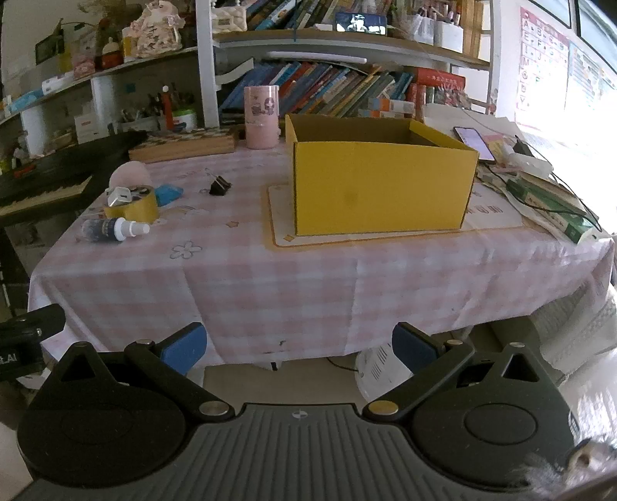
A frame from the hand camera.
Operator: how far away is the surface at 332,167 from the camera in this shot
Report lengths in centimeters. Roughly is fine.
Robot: Maybe 30 centimeters.
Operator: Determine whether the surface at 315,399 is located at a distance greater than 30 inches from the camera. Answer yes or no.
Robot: yes
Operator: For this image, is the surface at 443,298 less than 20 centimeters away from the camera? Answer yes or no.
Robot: no
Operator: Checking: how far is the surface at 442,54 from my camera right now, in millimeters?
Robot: That's 660 millimeters.
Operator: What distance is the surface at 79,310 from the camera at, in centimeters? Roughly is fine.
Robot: 34 centimeters.
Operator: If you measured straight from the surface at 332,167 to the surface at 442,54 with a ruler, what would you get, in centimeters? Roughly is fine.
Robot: About 77 centimeters.
